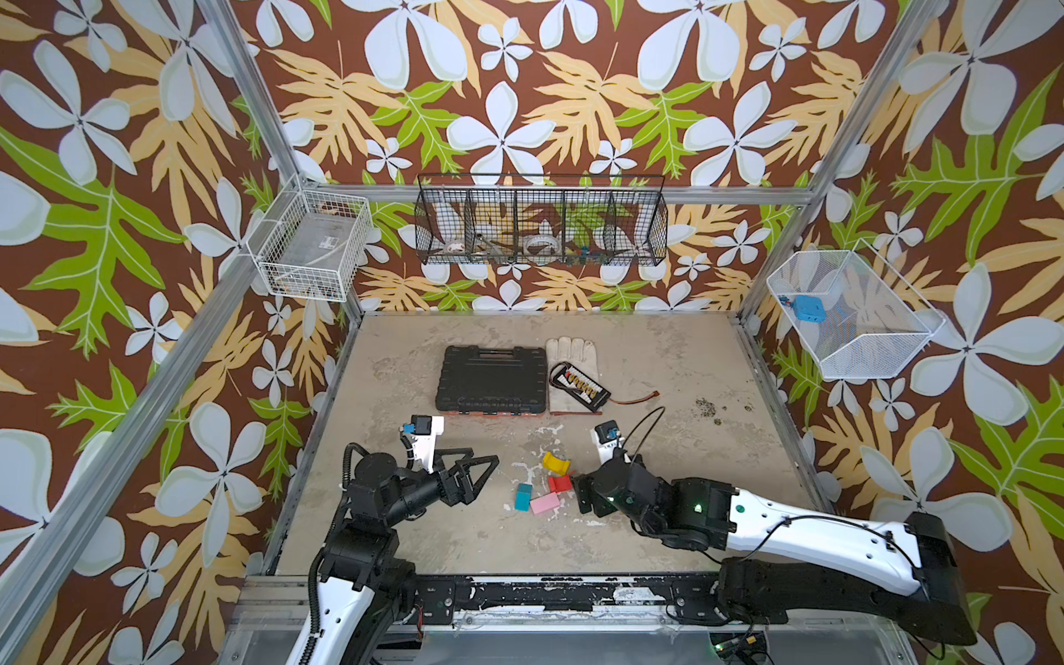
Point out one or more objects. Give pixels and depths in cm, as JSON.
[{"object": "black red tool case", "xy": [473, 381], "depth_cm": 101.5}, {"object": "red black power cable", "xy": [654, 394], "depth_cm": 104.6}, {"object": "black charging board", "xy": [587, 392], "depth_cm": 102.0}, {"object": "teal block", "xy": [522, 502], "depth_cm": 86.9}, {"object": "beige work glove", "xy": [581, 354], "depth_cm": 111.2}, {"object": "black base rail", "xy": [706, 599], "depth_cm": 75.6}]
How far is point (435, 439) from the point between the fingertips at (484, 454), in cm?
10.4
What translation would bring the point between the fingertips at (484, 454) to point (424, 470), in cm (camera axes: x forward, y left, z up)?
-6.3, 9.0, -1.0
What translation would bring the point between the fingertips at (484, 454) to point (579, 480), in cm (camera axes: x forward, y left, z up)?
-5.9, -16.1, -2.7
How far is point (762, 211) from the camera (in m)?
1.010
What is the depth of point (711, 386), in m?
1.073
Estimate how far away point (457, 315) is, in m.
1.261
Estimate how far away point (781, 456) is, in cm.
94.9
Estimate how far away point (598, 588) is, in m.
0.774
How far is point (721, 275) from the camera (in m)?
1.162
